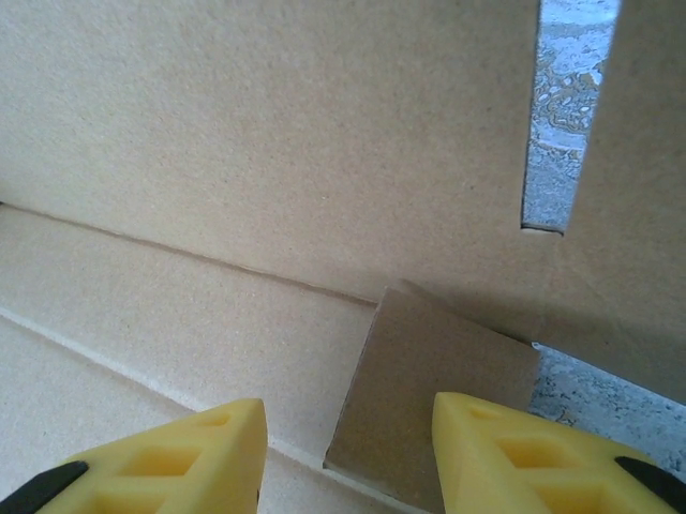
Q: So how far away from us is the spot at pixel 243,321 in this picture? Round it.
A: around 14 cm
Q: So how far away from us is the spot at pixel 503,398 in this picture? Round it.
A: around 10 cm
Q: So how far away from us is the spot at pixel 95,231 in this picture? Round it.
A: around 18 cm
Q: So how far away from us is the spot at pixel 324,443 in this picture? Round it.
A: around 12 cm
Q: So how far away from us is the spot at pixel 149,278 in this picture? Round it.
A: around 16 cm
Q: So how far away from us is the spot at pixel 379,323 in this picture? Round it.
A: around 11 cm
